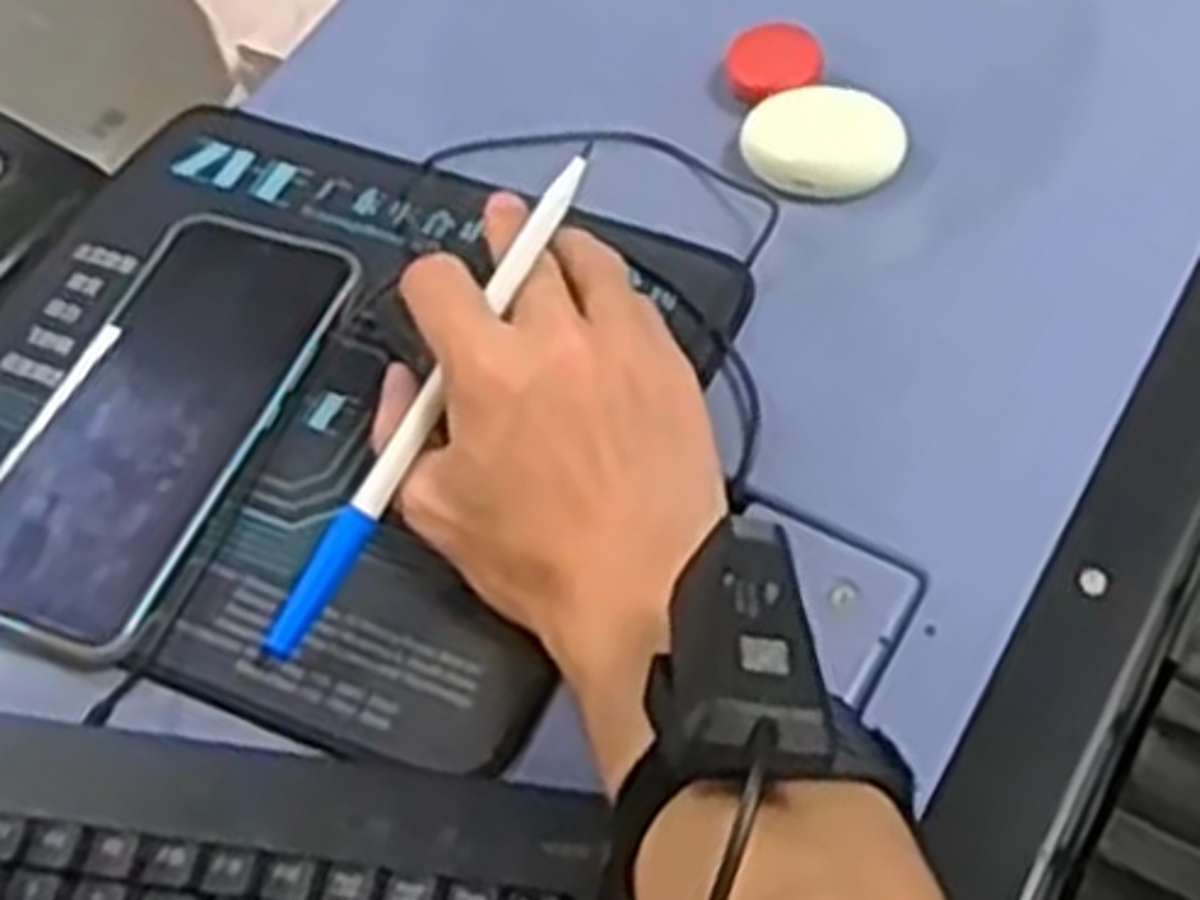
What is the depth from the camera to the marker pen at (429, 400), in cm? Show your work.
Opposite edges: (587, 162), (267, 661)
Physical size across the view: about 18.1 cm
Size in pixels = sqrt((587 - 267)^2 + (661 - 162)^2) = 593 px
Focal length: about 1690 px
Distance = focal length * physical size / size in pixels = 1690 * 18.1 / 593 = 51.6 cm
